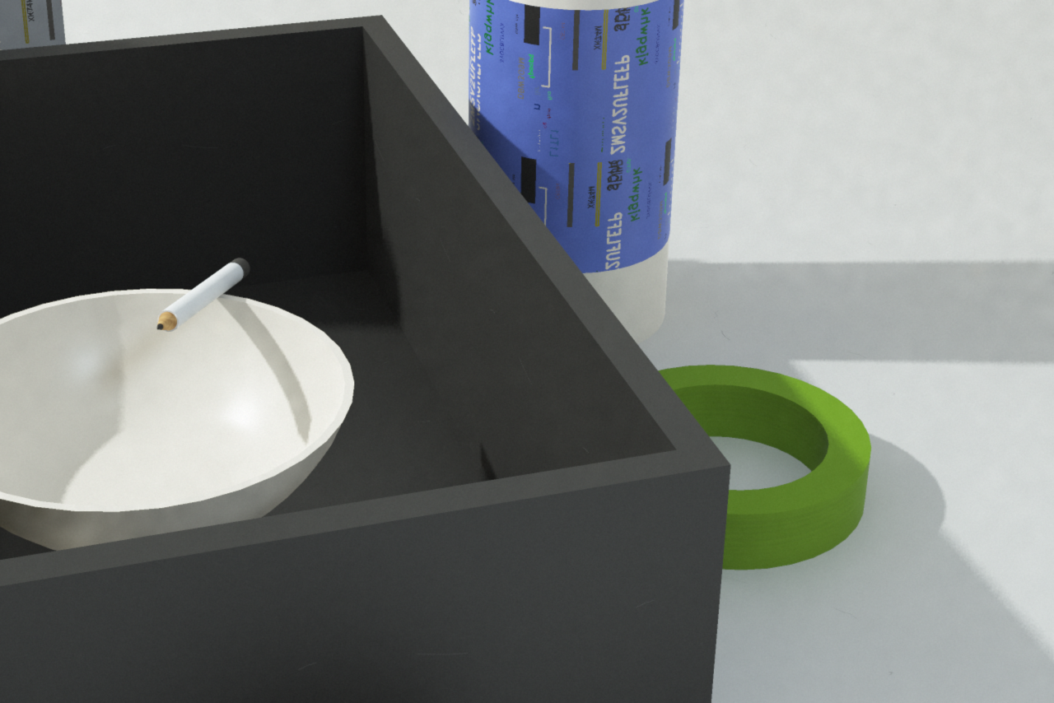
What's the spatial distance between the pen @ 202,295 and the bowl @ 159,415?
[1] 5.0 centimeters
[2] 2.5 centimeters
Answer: [1]
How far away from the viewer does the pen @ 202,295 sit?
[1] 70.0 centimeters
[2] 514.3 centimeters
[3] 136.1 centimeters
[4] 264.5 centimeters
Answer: [1]
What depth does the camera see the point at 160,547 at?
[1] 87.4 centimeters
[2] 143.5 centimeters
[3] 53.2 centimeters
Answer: [3]
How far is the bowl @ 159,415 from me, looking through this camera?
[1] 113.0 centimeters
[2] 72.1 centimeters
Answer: [2]
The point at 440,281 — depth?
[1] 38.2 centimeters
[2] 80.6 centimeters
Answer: [2]
